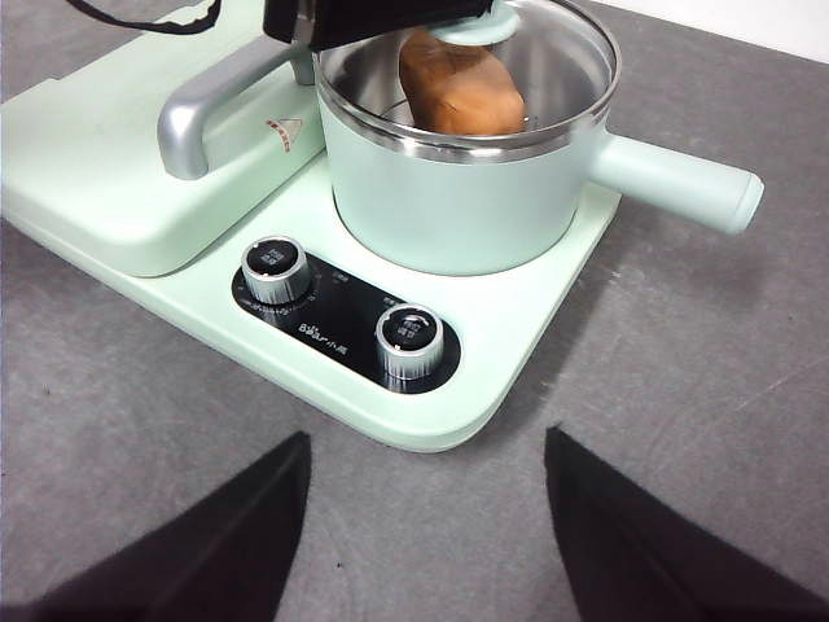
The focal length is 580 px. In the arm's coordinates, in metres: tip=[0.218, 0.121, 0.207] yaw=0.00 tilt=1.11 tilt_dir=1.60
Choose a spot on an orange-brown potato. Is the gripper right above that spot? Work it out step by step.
Orange-brown potato: at (460, 84)
Where the gripper would land: below the image
Gap right in the image: about 0.015 m
Gap up in the image: about 0.230 m
Image right, in the arm's axes = (cos(yaw), sin(yaw)) = (cos(0.00), sin(0.00)) = (1.000, 0.000)
Image up, in the arm's axes = (-sin(yaw), cos(yaw)) = (0.000, 1.000)
Move = gap right * image right + gap up * image up = 0.015 * (1.000, 0.000) + 0.230 * (0.000, 1.000) = (0.015, 0.230) m
New position = tip + move = (0.218, 0.121) + (0.015, 0.230) = (0.233, 0.351) m
Distance to move = sqrt(0.015^2 + 0.230^2) = 0.230 m
Lined up (within 0.02 m)? 0.230 >= 0.02, so no
